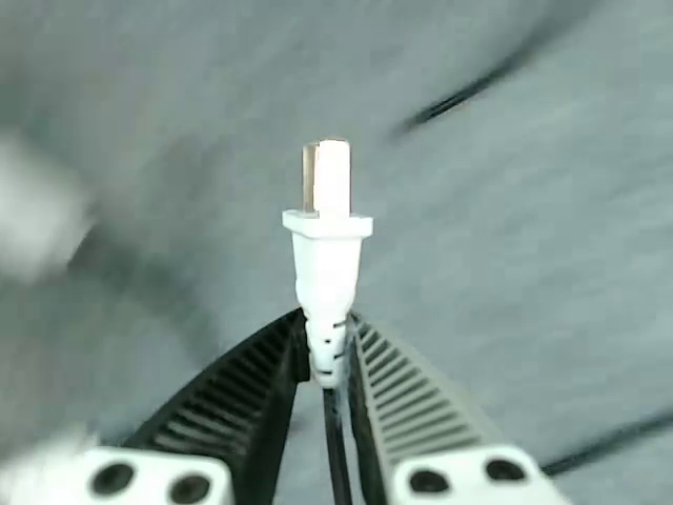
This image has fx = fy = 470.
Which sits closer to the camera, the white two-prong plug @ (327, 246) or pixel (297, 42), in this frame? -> white two-prong plug @ (327, 246)
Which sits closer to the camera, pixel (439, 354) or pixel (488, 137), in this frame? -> pixel (488, 137)
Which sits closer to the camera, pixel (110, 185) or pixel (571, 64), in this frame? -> pixel (571, 64)
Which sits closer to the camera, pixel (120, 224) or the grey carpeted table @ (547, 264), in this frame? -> grey carpeted table @ (547, 264)
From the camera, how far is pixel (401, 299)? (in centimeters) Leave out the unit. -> 19.5
